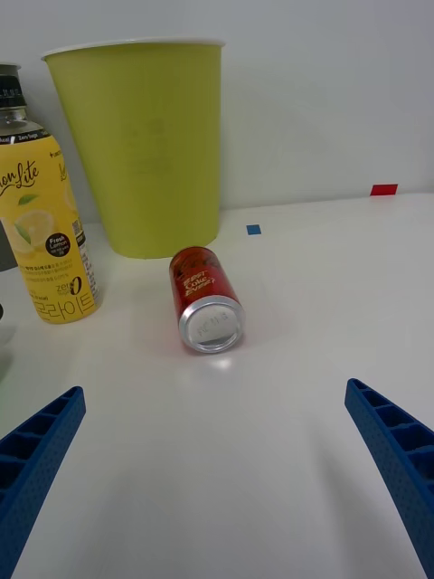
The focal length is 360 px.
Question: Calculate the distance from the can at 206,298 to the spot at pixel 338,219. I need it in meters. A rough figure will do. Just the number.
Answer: 0.34

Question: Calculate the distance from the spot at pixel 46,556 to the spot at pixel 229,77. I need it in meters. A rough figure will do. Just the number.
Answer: 0.56

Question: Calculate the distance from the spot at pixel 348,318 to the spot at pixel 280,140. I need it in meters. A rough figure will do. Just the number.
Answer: 0.35

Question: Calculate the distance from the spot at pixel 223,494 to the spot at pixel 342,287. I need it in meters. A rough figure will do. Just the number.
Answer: 0.24

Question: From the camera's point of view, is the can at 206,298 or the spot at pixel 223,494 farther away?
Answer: can at 206,298

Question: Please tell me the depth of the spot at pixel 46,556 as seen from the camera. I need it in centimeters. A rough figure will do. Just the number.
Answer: 17

